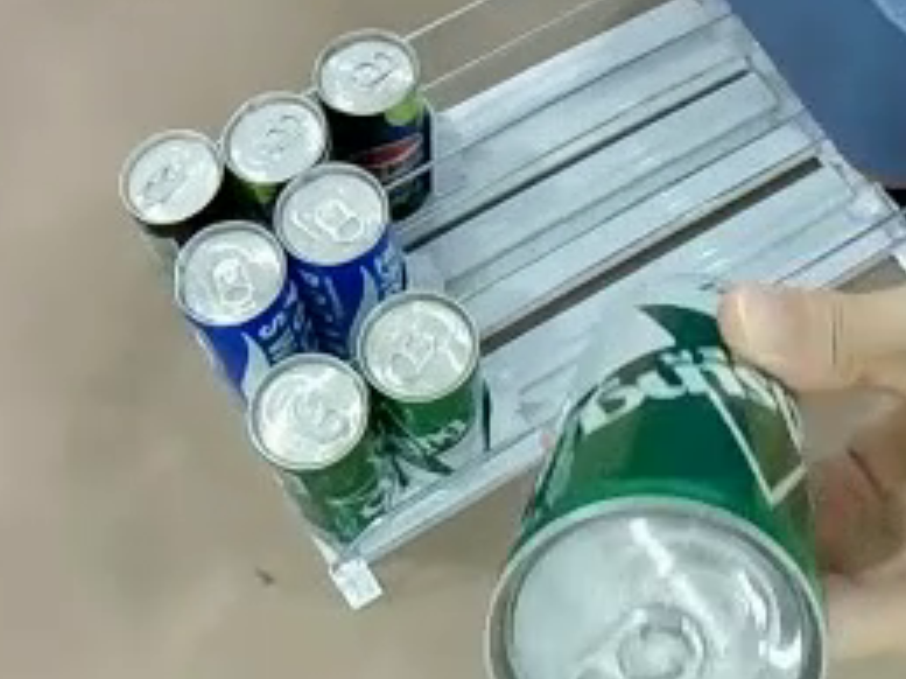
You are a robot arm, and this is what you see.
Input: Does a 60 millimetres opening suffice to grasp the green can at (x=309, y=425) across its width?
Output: yes
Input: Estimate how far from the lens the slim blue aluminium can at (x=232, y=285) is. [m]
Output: ~0.537 metres
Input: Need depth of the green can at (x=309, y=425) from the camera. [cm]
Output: ~52.0 centimetres
